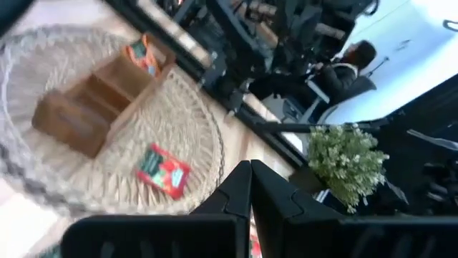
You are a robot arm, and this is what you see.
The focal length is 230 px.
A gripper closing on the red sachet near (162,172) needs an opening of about 2.9 inches.
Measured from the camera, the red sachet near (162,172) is 13.7 inches away.
